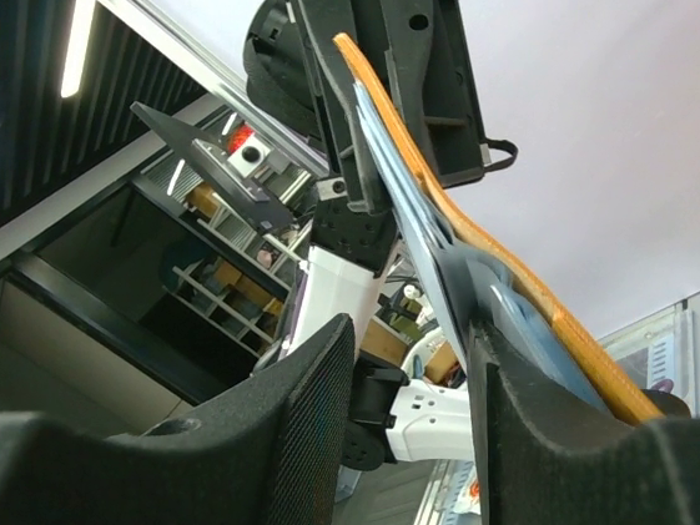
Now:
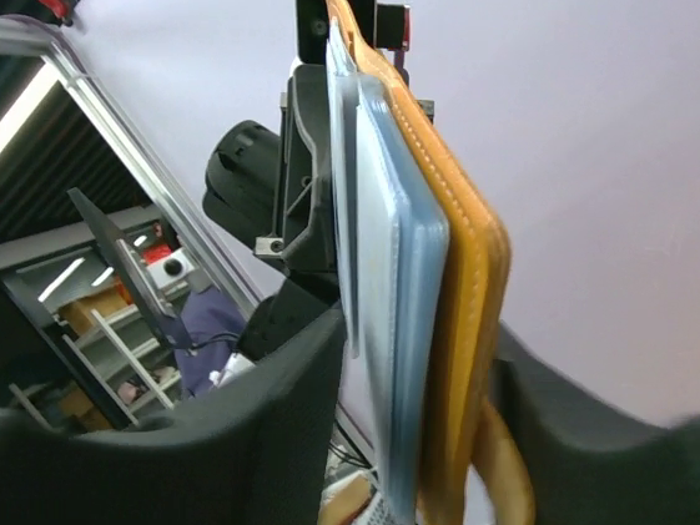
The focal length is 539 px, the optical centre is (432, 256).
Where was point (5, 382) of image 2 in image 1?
[169, 266]
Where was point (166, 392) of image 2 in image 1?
[296, 251]
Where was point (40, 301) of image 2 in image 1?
[169, 194]
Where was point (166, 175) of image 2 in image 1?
[217, 64]
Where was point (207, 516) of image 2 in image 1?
on the gripper
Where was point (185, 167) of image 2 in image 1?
[230, 52]
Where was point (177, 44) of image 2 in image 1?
out of view
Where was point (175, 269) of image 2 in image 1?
[253, 156]
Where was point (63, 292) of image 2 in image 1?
[184, 182]
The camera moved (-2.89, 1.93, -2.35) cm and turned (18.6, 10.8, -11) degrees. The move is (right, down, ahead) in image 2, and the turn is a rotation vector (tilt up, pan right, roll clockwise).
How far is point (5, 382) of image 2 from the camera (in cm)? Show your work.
Same point in image 1: (169, 266)
Lens distortion: small
With the camera's turn undone = (169, 266) rotated by (-18.6, -10.8, 11) degrees = (-4, 388)
Disparity in x = -4 - 5 = -9 px, too small to triangulate
Estimated depth: about 367.1 cm
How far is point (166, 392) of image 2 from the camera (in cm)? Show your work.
Same point in image 1: (296, 251)
Lens distortion: small
With the camera's turn undone = (296, 251) rotated by (-18.6, -10.8, 11) degrees = (158, 397)
Disparity in x = 158 - 166 = -8 px, too small to triangulate
Estimated depth: about 402.9 cm
